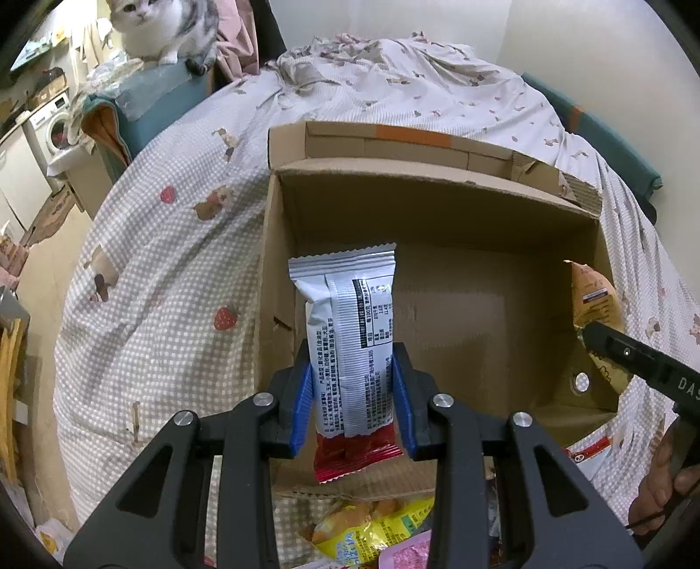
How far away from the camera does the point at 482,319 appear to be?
23.6cm

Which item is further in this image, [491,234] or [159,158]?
[159,158]

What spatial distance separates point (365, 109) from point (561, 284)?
0.537m

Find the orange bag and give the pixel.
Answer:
(597, 302)

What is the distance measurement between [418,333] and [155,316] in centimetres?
25.6

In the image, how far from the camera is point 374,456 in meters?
0.105

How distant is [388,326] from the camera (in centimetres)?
10.3

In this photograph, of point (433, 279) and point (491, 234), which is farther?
point (433, 279)

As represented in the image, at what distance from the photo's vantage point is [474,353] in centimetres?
22.6

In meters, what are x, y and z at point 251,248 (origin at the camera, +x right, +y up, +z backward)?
(-0.108, 0.035, -0.277)

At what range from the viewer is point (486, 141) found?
488 millimetres

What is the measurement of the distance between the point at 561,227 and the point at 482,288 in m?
0.101

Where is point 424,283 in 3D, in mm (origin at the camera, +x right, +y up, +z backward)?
(67, -3, -242)

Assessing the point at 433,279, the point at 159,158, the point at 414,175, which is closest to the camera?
the point at 414,175

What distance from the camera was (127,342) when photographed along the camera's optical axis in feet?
0.667

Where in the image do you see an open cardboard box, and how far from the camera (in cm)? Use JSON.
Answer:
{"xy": [442, 205], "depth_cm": 18.0}

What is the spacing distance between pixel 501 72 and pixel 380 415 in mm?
1272

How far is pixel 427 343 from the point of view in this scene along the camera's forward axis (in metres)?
0.226

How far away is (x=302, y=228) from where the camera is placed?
0.700 ft
